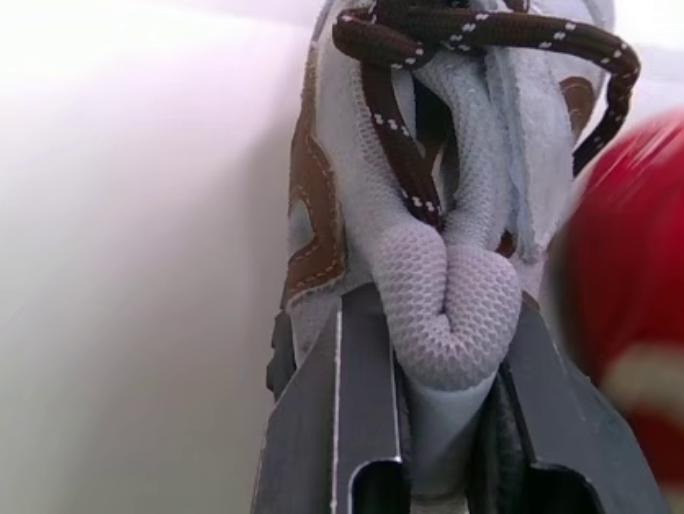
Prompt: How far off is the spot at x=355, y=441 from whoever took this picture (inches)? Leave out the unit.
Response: 2.4

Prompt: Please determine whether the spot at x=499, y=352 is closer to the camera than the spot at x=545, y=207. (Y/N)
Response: Y.

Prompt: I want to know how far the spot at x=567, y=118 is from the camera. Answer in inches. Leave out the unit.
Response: 3.8

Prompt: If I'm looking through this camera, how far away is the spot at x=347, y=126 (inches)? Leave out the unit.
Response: 3.7

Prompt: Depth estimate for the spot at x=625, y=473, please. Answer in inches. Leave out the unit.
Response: 2.4

